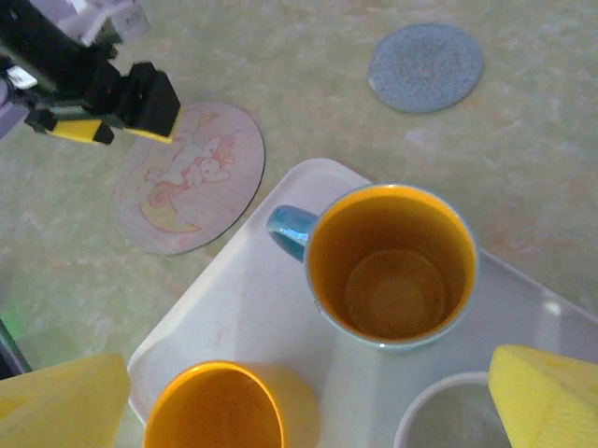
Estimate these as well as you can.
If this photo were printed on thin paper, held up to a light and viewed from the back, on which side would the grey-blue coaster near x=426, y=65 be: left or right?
left
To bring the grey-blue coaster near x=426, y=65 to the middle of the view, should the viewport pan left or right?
right
